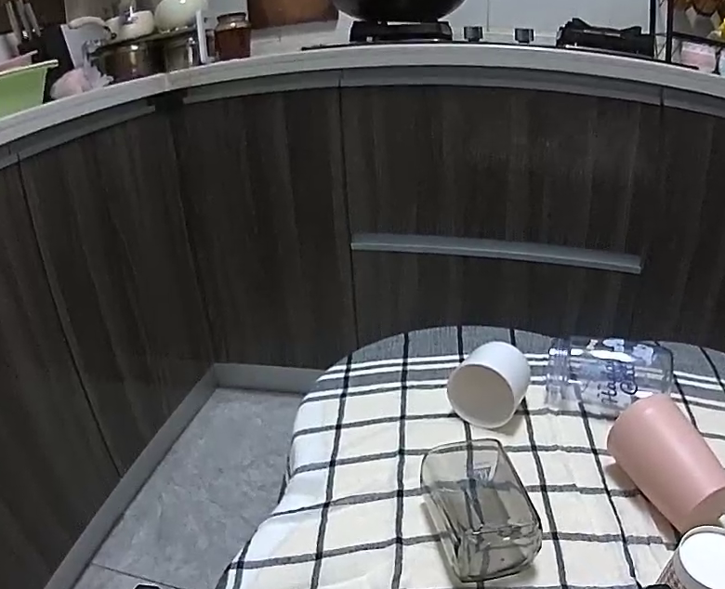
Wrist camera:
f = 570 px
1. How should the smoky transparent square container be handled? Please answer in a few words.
Grip gently by its sides; it may be fragile.
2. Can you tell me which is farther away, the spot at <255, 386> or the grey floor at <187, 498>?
the spot at <255, 386>
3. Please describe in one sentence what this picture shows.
Several cups and clear containers, most of them lying on their sides, rest on a checked cloth in a kitchen with dark wood-grain cabinets and a stove on the counter behind.
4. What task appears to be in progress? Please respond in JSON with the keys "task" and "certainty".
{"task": "picking up or setting upright the cups and containers on the cloth", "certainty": "low"}
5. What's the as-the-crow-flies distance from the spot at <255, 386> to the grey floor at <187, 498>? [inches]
15.3 in
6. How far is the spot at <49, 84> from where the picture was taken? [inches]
51.7 in
